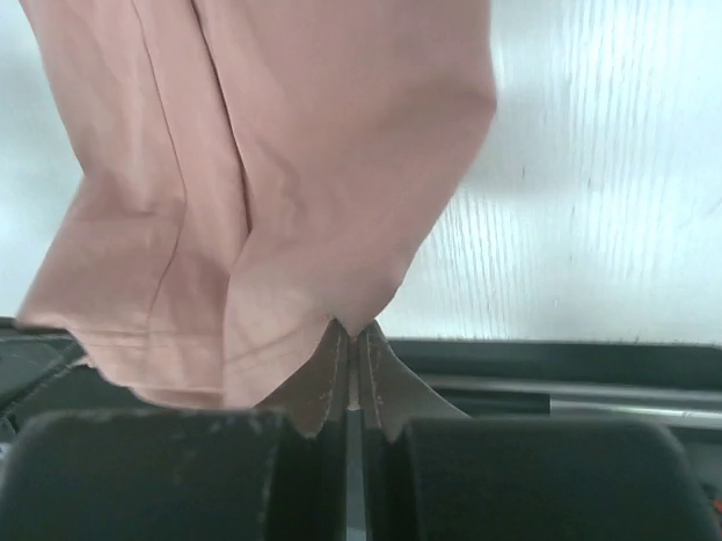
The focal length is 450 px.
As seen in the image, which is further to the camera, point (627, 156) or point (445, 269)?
point (445, 269)

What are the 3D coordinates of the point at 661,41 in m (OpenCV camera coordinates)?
(0.117, -0.089, 0.175)

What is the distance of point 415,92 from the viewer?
0.190 metres

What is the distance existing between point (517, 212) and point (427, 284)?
0.195 feet

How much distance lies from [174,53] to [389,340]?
0.187 meters

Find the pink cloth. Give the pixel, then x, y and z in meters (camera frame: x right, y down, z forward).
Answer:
(277, 166), at (-0.041, -0.052, 0.224)

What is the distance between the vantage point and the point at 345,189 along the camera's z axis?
202 mm

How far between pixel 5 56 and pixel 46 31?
0.051 m

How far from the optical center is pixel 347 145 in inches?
8.10

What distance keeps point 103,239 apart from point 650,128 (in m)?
0.263

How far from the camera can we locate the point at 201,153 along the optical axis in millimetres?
234

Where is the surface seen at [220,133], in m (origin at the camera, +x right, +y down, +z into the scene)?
(-0.071, -0.069, 0.227)

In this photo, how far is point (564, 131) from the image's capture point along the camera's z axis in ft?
0.647

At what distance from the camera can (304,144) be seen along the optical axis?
215 mm

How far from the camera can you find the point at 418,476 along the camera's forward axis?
33 millimetres

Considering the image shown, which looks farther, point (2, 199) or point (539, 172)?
point (2, 199)

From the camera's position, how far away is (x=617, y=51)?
180 mm

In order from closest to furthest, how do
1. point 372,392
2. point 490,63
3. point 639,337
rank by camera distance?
1. point 372,392
2. point 490,63
3. point 639,337
